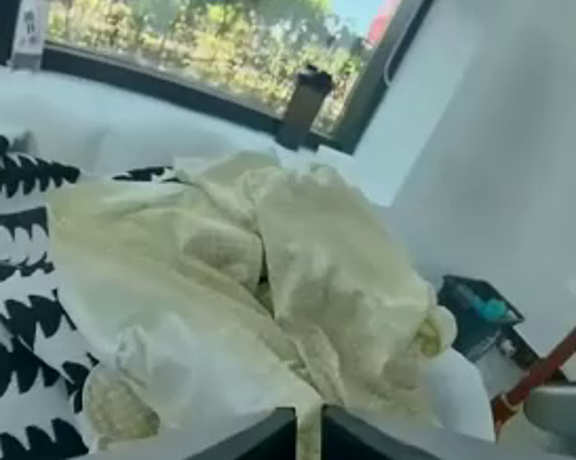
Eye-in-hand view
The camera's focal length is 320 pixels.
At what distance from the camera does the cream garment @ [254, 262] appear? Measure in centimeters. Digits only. 23.2
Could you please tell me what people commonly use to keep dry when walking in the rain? An umbrella or a raincoat.
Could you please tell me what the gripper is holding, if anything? The gripper does not appear to be holding anything, though its jaws are close to the crumpled cloth.
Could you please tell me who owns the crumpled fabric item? Sorry, the photo can't tell me that.
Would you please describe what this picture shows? A crumpled, pale yellowish cloth item lies on a white surface beside black-and-white patterned fabric, with a window looking out on greenery behind it and a dark bin-like container off to the right.
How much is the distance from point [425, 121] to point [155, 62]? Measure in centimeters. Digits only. 63.8
